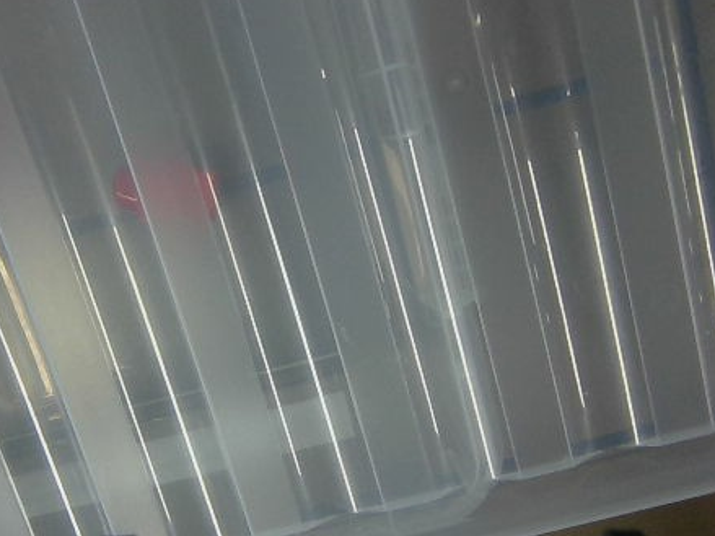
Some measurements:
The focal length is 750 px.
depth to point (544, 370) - 33.5 centimeters
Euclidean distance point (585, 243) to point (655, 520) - 31.5 centimeters
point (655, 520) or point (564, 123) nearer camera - point (564, 123)
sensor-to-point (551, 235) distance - 32.2 centimeters
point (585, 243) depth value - 32.3 centimeters
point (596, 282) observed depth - 32.7 centimeters
